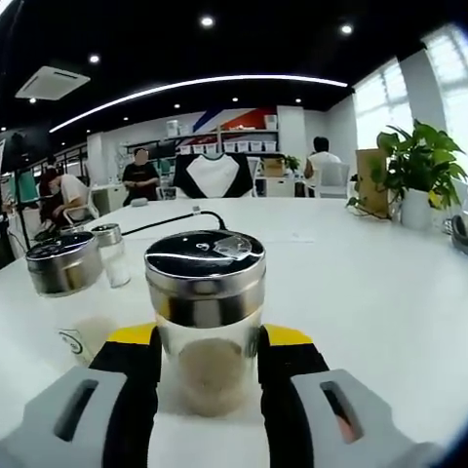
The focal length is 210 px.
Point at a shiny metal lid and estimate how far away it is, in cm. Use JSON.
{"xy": [206, 275], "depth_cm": 7.0}
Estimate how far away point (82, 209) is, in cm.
186.8
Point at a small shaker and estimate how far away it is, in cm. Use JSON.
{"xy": [108, 236], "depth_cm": 25.5}
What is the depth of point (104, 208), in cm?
312.0
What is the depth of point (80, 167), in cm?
490.6
